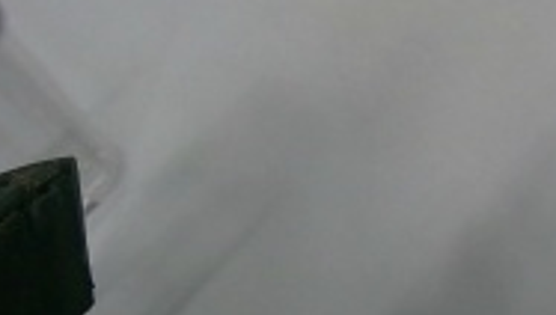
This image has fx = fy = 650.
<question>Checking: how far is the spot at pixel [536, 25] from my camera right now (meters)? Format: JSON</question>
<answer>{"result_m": 0.200}</answer>
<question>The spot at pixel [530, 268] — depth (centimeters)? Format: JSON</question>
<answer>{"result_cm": 17.4}</answer>
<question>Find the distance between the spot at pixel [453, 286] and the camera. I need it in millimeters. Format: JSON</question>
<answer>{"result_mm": 175}</answer>
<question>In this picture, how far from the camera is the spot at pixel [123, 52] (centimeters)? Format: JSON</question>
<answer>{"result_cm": 21.0}</answer>
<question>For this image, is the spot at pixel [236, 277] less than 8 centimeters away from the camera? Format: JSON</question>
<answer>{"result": false}</answer>
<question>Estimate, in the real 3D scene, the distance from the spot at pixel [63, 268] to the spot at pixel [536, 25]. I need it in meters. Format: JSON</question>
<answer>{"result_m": 0.169}</answer>
